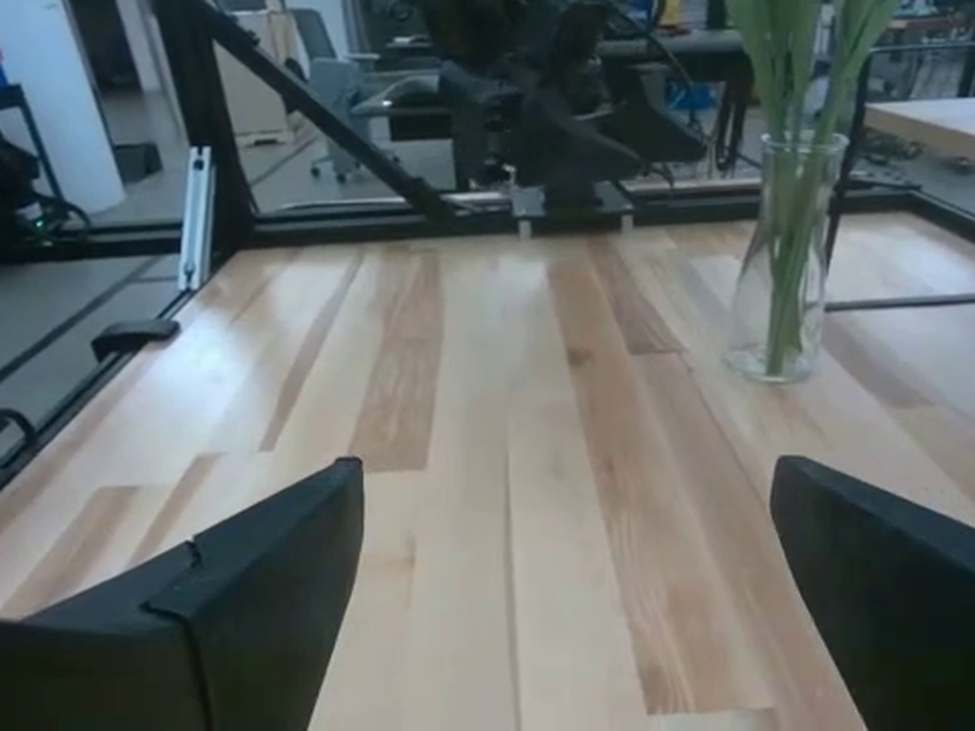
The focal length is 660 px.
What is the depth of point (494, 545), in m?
0.301
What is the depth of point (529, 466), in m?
0.351
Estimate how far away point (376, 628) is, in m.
0.263
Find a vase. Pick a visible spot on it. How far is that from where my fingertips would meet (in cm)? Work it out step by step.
Where the fingertips would meet: at (571, 480), depth ≈ 10.9 cm
Vase: at (778, 301), depth ≈ 39.9 cm
Forward = object depth − fingertip depth = 39.9 − 10.9 = 29.0 cm
Right of the fingertips ≈ 15.4 cm
Down from the fingertips ≈ -5.9 cm
Distance = √(forward² + right² + down²) = √(29.0² + 15.4² + (-5.9)²) = 33.4 cm
